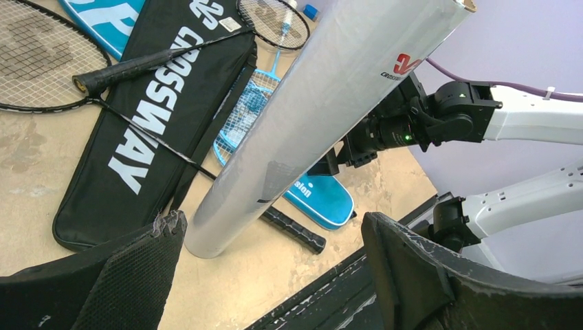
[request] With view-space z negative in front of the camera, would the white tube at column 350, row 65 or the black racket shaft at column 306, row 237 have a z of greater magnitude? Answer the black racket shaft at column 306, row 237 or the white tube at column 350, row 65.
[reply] the black racket shaft
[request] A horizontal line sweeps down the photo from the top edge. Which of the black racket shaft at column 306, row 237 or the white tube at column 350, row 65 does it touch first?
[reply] the white tube
